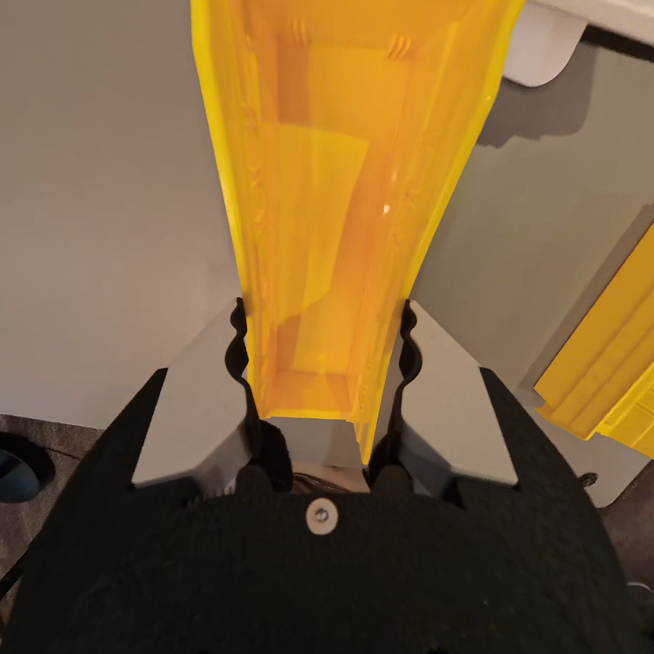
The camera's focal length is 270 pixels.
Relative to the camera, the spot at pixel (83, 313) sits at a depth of 359 mm.
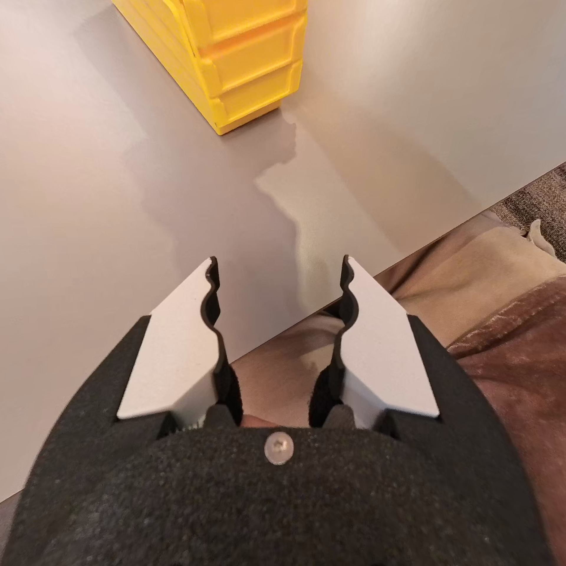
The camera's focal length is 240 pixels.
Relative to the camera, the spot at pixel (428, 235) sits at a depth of 229 mm.
